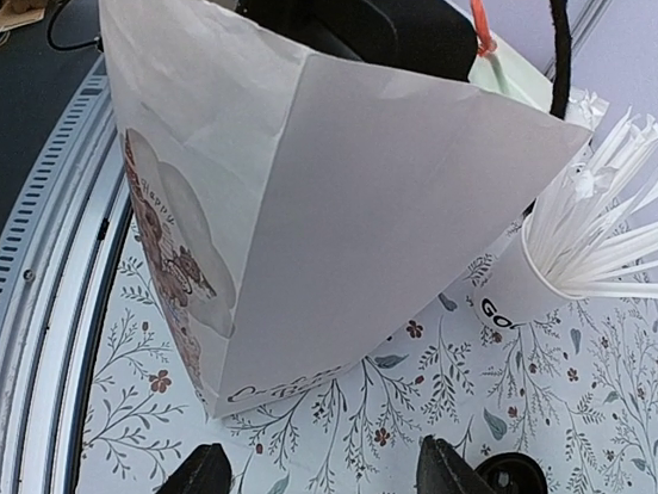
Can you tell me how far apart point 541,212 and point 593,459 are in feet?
0.902

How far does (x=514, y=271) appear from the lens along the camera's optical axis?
32.1 cm

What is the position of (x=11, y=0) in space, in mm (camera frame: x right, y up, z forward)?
(-546, 433, 463)

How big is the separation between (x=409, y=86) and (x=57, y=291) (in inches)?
13.70

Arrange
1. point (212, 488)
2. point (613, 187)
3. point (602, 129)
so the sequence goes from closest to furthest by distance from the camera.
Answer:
point (212, 488) < point (613, 187) < point (602, 129)

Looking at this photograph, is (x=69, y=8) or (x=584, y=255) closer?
(x=584, y=255)

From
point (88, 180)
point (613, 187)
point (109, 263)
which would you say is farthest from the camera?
point (88, 180)

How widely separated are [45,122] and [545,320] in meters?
0.632

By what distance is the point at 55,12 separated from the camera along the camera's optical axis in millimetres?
526

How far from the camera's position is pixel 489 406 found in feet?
1.118

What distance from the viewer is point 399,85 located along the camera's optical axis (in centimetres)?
7.9

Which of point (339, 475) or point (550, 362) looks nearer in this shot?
point (339, 475)

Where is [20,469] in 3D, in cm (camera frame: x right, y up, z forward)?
(-23.9, -17.3, 21.9)

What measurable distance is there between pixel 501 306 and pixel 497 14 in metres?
0.653

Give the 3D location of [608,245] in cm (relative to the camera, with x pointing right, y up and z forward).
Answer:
(23.4, 0.2, 28.6)

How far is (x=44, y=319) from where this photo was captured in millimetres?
288

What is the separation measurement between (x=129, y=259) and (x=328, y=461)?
24.4 centimetres

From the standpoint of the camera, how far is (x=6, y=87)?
41.3 cm

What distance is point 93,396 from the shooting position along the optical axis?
26.8 centimetres

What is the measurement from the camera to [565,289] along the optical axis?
306 mm

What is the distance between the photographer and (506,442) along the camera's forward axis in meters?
0.324

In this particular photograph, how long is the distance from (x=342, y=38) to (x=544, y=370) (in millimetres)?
389

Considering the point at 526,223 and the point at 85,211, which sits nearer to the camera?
the point at 526,223
